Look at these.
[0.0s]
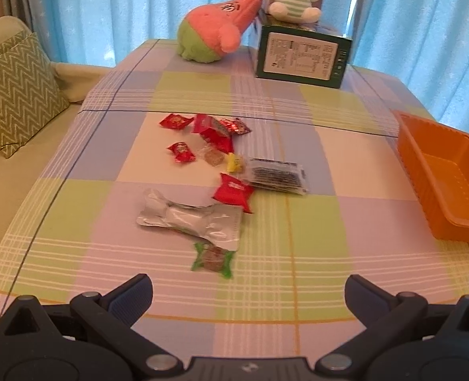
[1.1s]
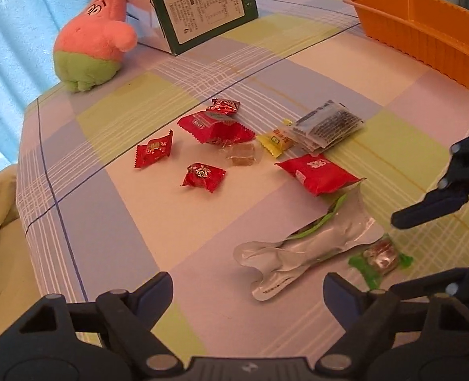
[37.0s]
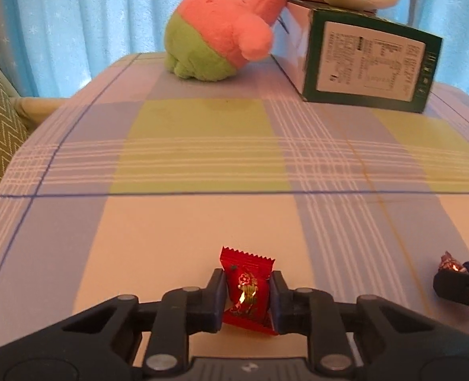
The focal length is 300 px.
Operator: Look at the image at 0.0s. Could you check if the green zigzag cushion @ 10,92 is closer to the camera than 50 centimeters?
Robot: No
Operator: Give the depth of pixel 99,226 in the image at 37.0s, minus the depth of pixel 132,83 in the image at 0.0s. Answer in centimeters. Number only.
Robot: -36.3
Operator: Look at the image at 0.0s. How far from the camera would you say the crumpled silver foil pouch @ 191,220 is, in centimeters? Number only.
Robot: 31.5
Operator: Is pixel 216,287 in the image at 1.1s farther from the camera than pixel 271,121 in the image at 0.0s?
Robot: No
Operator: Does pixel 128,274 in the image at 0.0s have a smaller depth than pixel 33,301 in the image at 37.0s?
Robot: No
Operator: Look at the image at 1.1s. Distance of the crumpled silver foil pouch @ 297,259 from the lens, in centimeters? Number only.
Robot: 20.3
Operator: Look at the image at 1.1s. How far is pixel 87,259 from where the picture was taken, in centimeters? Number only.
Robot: 26.3
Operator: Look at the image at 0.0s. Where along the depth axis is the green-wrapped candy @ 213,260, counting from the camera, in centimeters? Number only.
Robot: 28.8
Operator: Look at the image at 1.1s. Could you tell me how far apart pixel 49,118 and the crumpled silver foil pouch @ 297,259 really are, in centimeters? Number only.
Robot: 52.0
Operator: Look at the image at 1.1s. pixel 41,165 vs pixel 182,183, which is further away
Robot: pixel 41,165
